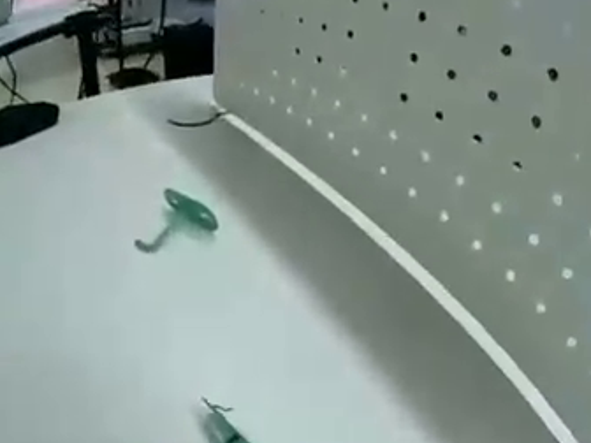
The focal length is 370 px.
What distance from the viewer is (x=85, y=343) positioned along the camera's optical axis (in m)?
0.157

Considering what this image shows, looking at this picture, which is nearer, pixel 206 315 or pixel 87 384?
pixel 87 384

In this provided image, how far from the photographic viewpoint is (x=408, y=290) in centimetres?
22.3

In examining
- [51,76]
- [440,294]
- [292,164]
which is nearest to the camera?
[440,294]

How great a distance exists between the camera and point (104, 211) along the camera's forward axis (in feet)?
0.792

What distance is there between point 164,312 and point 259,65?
23.1 cm

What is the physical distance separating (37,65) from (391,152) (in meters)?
4.659

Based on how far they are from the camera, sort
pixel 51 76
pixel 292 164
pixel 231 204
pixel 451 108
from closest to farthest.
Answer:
pixel 451 108 → pixel 231 204 → pixel 292 164 → pixel 51 76

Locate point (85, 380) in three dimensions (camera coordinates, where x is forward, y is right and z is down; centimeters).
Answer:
(14.1, -9.7, 7.2)

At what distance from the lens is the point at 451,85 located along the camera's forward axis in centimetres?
17.8

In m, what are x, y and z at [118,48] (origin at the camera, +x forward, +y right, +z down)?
(3.159, -1.663, -1.831)

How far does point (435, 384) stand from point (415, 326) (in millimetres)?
38

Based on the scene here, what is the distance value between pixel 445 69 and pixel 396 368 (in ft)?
0.523

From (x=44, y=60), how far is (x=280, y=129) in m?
4.542

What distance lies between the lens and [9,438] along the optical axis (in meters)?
0.107

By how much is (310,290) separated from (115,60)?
4.000m

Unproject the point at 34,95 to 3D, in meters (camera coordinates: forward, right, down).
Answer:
(2.656, -2.280, -1.283)

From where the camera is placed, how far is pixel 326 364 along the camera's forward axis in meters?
0.173

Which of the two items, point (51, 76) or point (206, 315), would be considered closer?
point (206, 315)

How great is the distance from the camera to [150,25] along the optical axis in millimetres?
3731

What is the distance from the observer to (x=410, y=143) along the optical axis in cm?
21.3

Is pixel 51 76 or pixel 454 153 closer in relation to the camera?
pixel 454 153

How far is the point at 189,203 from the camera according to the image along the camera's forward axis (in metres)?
0.233
